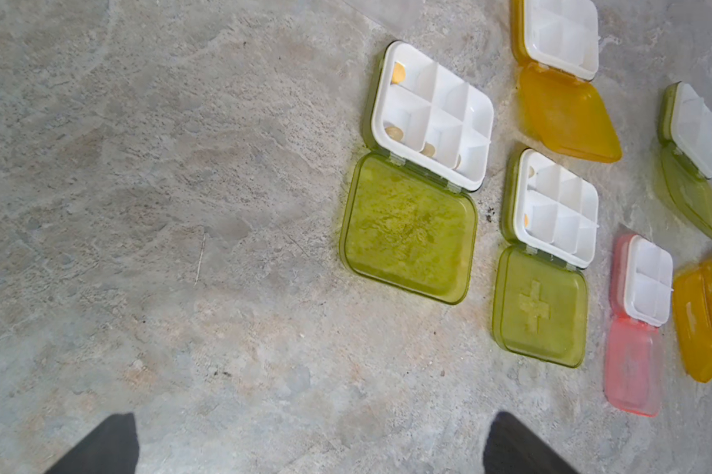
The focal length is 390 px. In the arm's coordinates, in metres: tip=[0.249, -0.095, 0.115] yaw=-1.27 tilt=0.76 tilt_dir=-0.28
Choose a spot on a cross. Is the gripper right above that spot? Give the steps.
Cross: at (535, 309)
Going straight down, the gripper lands at: (209, 348)
Offset right in the image ≈ 0.234 m
Offset up in the image ≈ 0.006 m
Image right, in the arm's axes = (cos(yaw), sin(yaw)) = (cos(-1.27), sin(-1.27)) = (0.296, -0.955)
Image up, in the arm's axes = (-sin(yaw), cos(yaw)) = (0.955, 0.296)
Move = offset right × image right + offset up × image up = 0.234 × (0.296, -0.955) + 0.006 × (0.955, 0.296) = (0.075, -0.222) m
New position = tip + move = (0.249, -0.095) + (0.075, -0.222) = (0.324, -0.317) m
Length of the move = √(0.075² + (-0.222)²) = 0.234 m
Lined up (within 0.02 m)? 0.234 ≥ 0.02, so no
